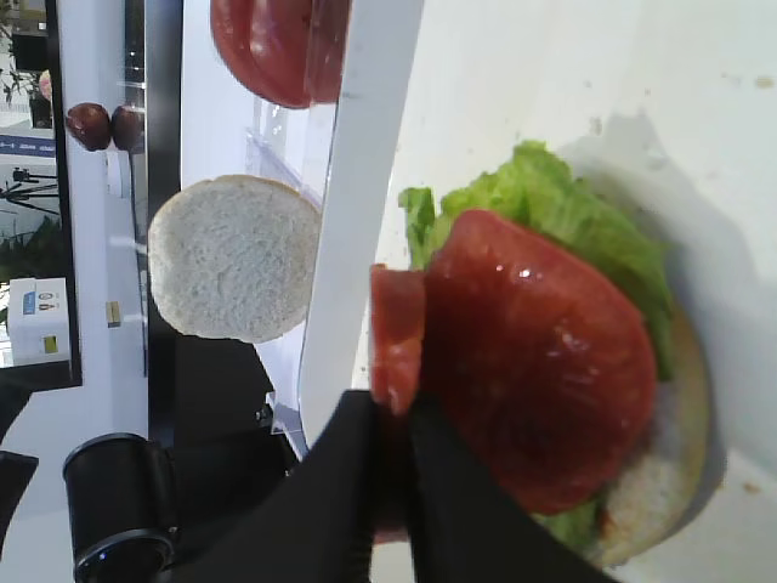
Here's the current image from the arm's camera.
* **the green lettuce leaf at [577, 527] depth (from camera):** 5.5 in
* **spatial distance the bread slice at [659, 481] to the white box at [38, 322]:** 76.7 in
